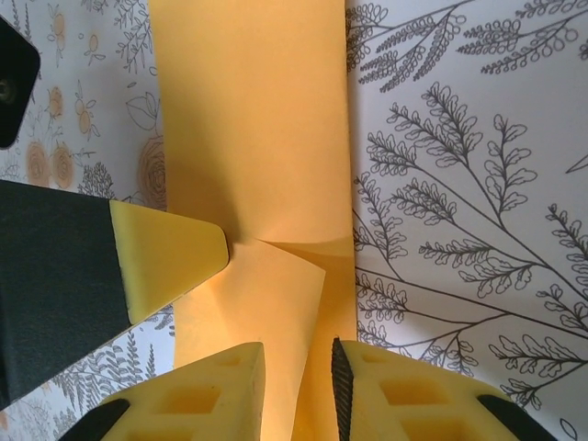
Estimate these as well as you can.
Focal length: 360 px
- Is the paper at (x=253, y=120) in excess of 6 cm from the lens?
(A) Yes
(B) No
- A
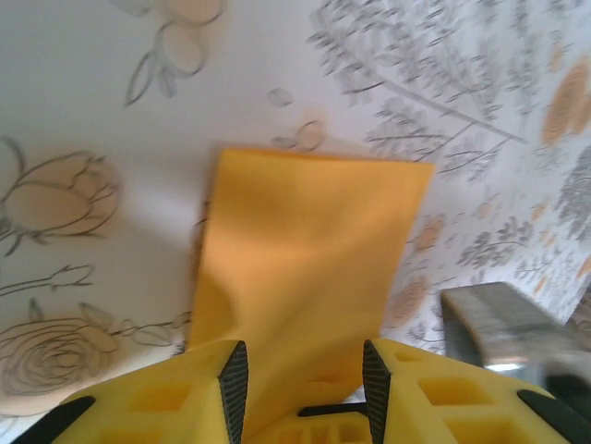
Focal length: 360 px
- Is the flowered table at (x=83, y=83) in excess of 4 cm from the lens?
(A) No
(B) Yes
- B
